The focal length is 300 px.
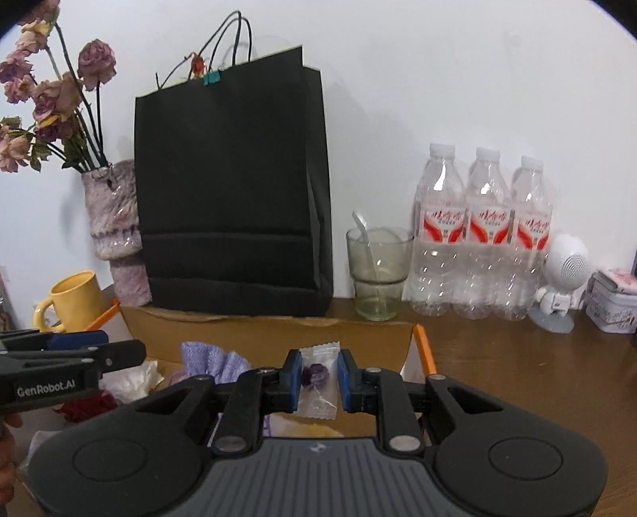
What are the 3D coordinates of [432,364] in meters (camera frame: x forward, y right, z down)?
(0.191, 0.079, 0.055)

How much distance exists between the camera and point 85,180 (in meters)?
0.33

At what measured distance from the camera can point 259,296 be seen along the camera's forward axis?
352 millimetres

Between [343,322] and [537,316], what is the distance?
31.5cm

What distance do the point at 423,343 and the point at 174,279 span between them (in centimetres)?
32.7

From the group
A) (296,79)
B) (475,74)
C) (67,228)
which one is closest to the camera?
(296,79)

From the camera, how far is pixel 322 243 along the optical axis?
1.147 ft

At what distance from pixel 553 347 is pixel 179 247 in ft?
1.68

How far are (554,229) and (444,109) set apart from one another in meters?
0.24

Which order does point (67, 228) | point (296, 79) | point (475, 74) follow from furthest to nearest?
point (67, 228) → point (475, 74) → point (296, 79)

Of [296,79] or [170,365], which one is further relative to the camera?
[170,365]

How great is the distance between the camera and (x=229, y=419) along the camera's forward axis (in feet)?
0.21

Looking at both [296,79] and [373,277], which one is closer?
[296,79]

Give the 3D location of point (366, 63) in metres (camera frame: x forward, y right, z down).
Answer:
(0.305, 0.062, -0.294)

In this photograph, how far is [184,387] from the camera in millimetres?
79

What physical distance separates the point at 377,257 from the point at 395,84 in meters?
0.23

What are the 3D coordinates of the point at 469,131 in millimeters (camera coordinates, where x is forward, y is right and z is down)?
(315, 198, -205)

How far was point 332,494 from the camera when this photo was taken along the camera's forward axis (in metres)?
0.04

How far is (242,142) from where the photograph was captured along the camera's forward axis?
0.28 metres

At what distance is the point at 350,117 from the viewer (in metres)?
0.35

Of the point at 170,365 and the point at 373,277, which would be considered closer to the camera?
the point at 170,365

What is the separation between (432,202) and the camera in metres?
0.32

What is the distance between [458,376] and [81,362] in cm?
32.0
